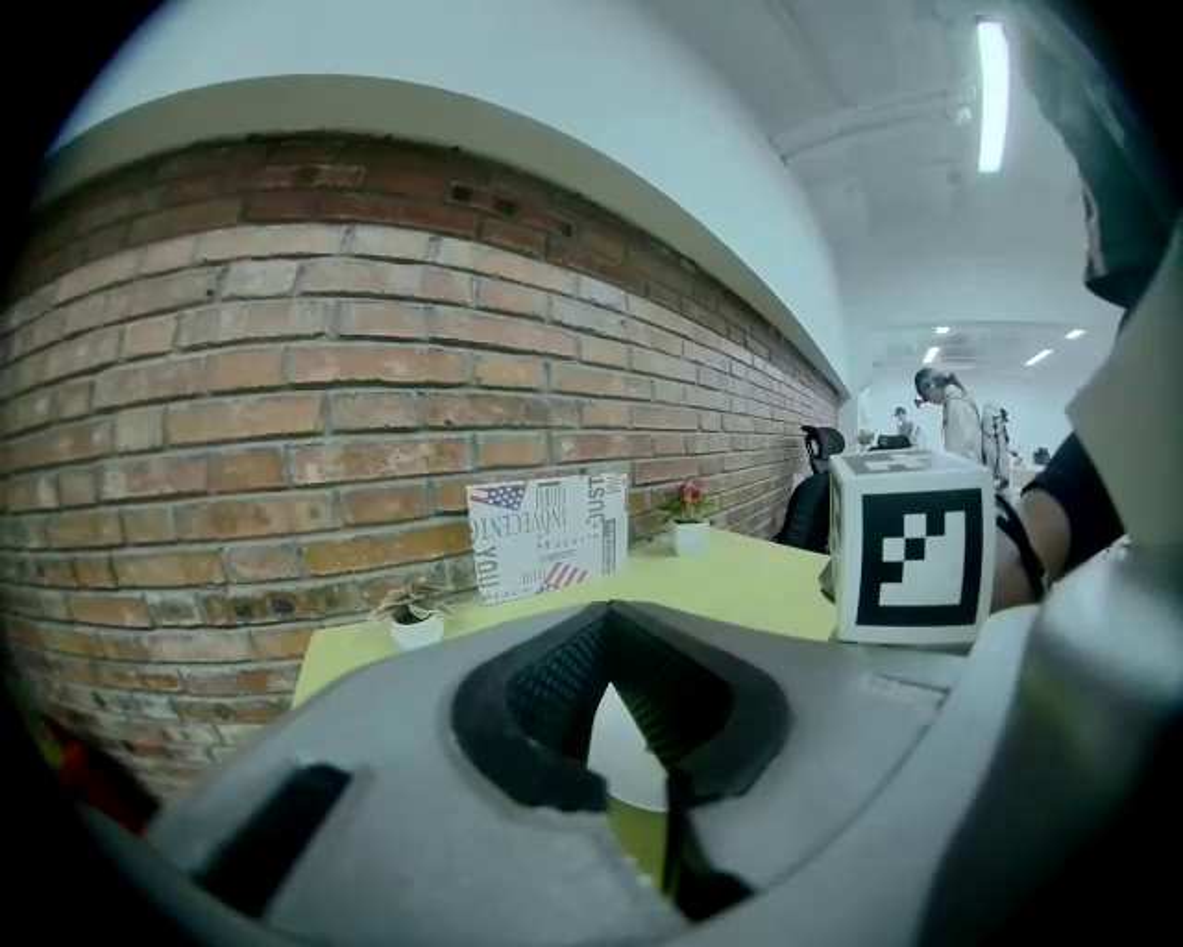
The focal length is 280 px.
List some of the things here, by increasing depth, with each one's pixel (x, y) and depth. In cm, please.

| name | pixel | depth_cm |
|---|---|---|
| white potted plant | [414, 613] | 23.2 |
| printed placemat board | [529, 537] | 38.5 |
| white potted plant | [688, 507] | 51.5 |
| black office chair | [806, 526] | 72.1 |

